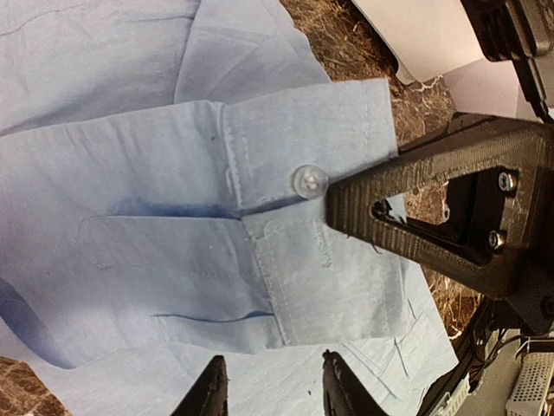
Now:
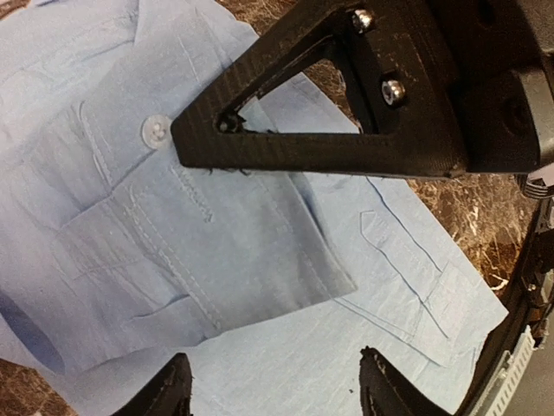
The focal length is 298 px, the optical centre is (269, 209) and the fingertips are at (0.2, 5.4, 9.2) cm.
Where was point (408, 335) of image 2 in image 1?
[379, 370]
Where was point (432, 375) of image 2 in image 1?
[389, 405]
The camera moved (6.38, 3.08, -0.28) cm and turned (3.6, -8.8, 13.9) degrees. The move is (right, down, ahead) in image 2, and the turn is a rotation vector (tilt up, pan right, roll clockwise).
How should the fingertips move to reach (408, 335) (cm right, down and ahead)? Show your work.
Same point in image 1: (379, 370)
Lens distortion: too large to triangulate
Depth ~ 22.6 cm
Right of the camera ~ 12.2 cm
Down from the camera ~ 11.1 cm
From the fingertips = (right, down, depth) - fingertips = (12.2, 11.1, 22.6) - (0.2, 5.4, 9.2) = (12.0, 5.7, 13.4) cm
Between the fingers? no
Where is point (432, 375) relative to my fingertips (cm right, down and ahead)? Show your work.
Same point in image 1: (389, 405)
Lens distortion: too large to triangulate
Depth ~ 21.9 cm
Right of the camera ~ 15.2 cm
Down from the camera ~ 15.6 cm
From the fingertips = (right, down, depth) - fingertips = (15.2, 15.6, 21.9) - (0.2, 5.4, 9.2) = (15.0, 10.2, 12.7) cm
Between the fingers? no
